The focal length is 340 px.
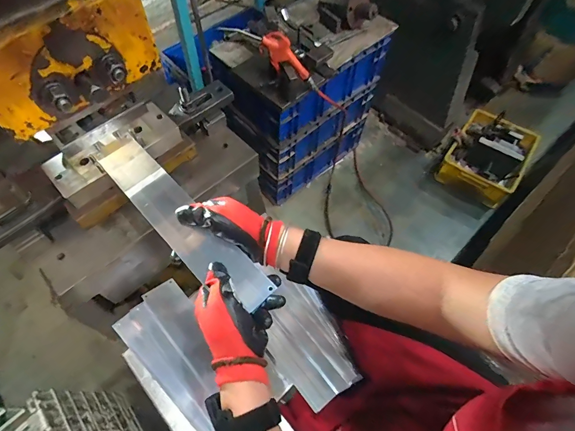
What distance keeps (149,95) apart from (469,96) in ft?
4.401

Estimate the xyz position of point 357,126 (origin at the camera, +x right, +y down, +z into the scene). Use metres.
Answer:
(0.268, -0.345, 1.329)

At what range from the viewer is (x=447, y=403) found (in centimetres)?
42.5

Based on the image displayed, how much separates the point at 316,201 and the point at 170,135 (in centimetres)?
85.6

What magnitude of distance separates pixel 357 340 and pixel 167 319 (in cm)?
31.1

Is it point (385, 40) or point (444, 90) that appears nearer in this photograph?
point (385, 40)

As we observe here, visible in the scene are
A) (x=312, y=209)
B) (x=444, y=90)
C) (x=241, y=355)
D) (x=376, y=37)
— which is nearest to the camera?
(x=241, y=355)

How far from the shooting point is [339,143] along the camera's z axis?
1.334m

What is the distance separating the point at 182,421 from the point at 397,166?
118.1cm

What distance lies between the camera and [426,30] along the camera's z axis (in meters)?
1.271

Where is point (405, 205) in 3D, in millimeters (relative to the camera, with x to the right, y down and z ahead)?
(446, -36, 1320)

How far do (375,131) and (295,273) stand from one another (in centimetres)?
123.9

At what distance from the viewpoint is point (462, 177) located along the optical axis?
1.251 metres

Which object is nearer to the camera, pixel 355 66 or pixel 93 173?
pixel 93 173

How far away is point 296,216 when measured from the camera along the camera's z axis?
1.316m

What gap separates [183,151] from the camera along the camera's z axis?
536 mm

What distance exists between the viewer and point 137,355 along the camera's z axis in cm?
53.9

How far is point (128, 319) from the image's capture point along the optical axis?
1.837 feet

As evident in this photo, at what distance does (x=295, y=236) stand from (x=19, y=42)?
1.048 feet

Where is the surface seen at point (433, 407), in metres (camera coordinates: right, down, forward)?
(0.181, 0.239, 0.433)

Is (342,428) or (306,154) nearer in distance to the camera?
(342,428)

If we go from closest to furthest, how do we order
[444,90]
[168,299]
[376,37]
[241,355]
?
[241,355], [168,299], [376,37], [444,90]

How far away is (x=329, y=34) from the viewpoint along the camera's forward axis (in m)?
1.043
